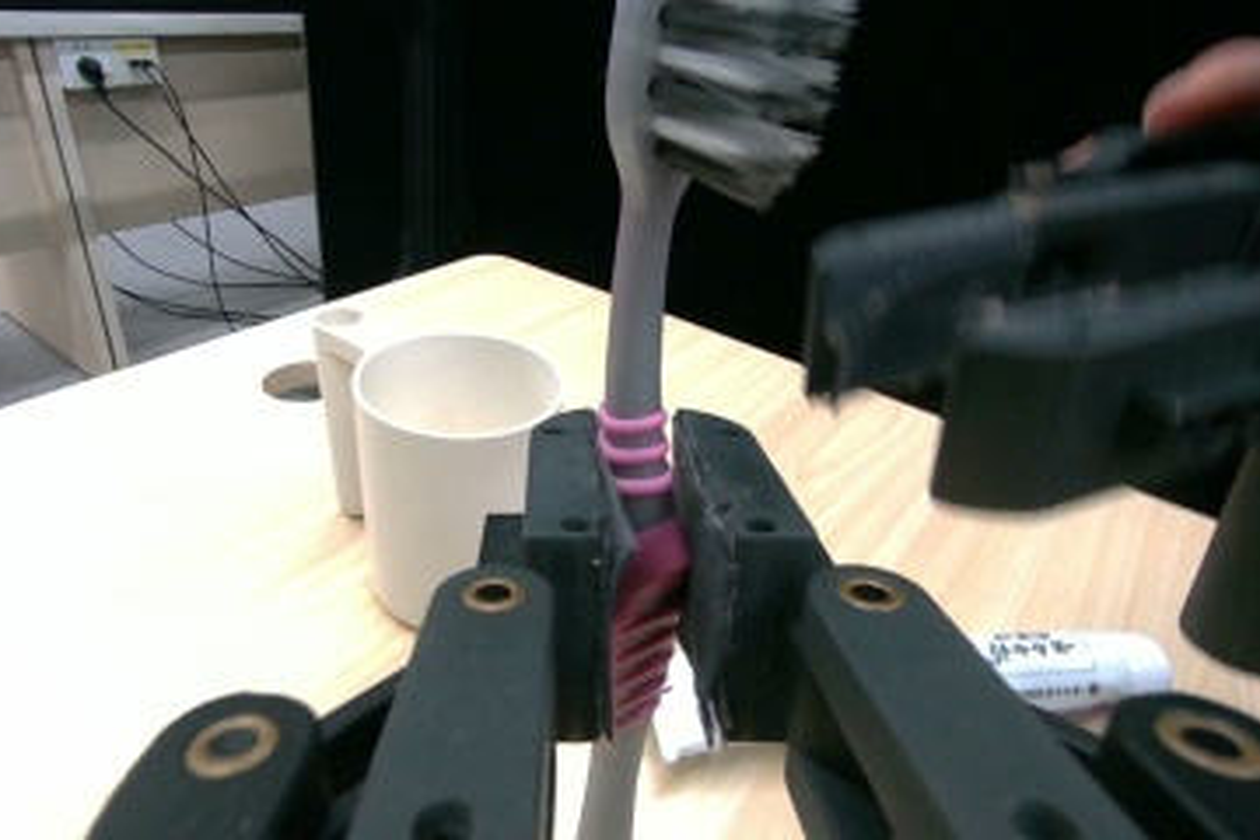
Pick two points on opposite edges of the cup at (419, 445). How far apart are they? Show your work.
Real span ≈ 10.6 cm
Opposite edges: (388, 605), (442, 334)
Span in the image = √((442 − 388)² + (605 − 334)²) = 276 px
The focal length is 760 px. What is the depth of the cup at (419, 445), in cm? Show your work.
Depth = focal length × real span ÷ span in the image = 760 × 10.6 ÷ 276 = 29.2 cm
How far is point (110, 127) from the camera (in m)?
1.385
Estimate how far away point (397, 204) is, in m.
1.375
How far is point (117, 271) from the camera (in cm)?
187.3
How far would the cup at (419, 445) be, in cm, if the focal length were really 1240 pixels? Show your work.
Depth = focal length × real span ÷ span in the image = 1240 × 10.6 ÷ 276 = 47.6 cm
